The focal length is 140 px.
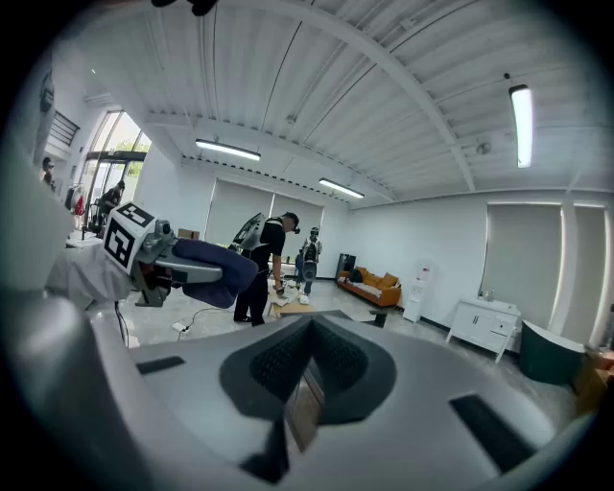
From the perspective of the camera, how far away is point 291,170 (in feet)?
10.803

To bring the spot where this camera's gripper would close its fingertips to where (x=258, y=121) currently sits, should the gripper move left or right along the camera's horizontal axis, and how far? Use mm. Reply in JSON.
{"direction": "left", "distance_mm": 816}

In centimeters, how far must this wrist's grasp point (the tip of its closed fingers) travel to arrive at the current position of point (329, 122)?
228.3

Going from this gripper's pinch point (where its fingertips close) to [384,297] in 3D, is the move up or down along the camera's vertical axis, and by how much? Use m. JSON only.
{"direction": "down", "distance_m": 1.110}

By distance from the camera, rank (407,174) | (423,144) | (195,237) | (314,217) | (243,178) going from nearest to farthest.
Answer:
(423,144) → (407,174) → (195,237) → (243,178) → (314,217)

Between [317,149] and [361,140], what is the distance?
79.3cm

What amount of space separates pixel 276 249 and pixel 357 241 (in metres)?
3.682

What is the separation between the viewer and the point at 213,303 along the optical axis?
0.663ft

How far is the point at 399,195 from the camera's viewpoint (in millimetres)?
3288

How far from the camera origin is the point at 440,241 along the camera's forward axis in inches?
96.75

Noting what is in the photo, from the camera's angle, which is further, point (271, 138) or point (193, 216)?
point (193, 216)

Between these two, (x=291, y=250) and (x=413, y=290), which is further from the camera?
(x=291, y=250)

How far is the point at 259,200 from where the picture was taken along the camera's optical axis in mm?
4090

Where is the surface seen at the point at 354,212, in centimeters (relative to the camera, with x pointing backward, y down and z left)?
(-499.3, -114.8, -145.7)

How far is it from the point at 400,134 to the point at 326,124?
1024 millimetres

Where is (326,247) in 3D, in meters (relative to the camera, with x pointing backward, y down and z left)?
(-4.975, 0.115, -0.453)

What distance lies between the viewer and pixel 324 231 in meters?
4.925

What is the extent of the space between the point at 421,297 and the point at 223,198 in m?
5.435

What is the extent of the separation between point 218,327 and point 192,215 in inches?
130.91

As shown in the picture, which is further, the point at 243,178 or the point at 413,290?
the point at 243,178

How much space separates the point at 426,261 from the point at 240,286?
3317 millimetres

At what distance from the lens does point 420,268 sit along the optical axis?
8.363 feet

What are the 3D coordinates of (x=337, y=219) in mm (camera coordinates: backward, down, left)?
(-5056, -905, -840)

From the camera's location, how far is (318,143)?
2.116 m

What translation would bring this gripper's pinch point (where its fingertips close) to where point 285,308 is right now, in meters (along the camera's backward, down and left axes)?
(-1.428, 0.665, 0.310)

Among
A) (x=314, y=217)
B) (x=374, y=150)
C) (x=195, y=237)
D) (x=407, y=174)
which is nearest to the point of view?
(x=374, y=150)

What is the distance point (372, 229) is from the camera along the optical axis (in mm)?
4179
